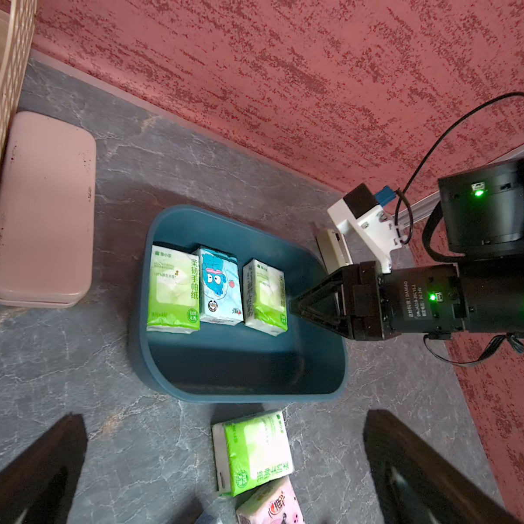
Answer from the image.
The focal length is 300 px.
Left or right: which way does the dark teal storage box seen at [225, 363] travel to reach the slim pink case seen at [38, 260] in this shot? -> left
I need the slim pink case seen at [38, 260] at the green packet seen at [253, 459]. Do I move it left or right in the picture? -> right
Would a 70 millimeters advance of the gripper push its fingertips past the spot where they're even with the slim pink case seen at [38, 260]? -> no
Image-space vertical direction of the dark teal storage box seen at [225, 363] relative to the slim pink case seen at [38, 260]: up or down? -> down
